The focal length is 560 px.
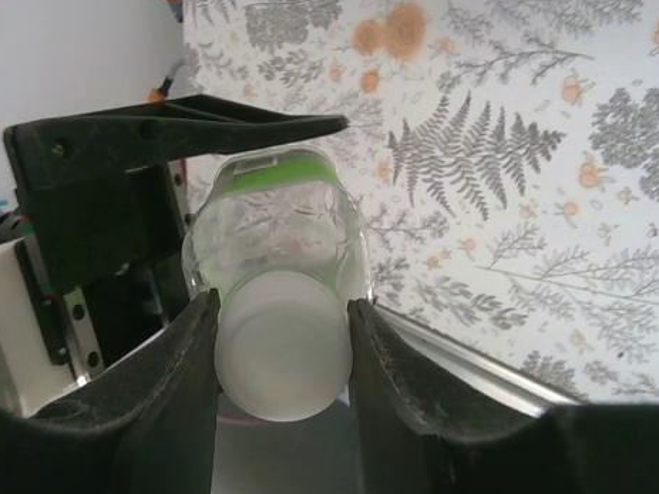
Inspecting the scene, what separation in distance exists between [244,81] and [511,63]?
334 mm

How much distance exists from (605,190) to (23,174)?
13.95 inches

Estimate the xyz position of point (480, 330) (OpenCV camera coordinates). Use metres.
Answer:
(0.126, 0.071, 0.482)

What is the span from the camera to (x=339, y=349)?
129 mm

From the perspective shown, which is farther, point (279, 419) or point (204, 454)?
point (279, 419)

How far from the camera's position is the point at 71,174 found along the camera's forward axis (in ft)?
0.60

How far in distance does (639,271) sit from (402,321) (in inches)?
8.63

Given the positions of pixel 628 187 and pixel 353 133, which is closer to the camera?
pixel 628 187

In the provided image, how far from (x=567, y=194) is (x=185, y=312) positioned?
13.72 inches

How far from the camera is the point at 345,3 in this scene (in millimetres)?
514

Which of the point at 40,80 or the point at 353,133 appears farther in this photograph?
the point at 40,80

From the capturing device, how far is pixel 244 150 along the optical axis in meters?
0.22

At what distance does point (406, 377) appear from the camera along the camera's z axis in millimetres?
90

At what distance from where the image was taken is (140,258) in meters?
0.23

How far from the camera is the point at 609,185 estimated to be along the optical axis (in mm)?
383

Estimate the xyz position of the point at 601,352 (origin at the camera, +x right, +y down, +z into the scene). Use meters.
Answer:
(0.193, 0.075, 0.412)

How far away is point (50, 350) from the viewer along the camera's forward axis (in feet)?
0.65

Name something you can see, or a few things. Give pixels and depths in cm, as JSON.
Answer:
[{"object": "cap", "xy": [282, 358], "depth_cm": 12.7}]
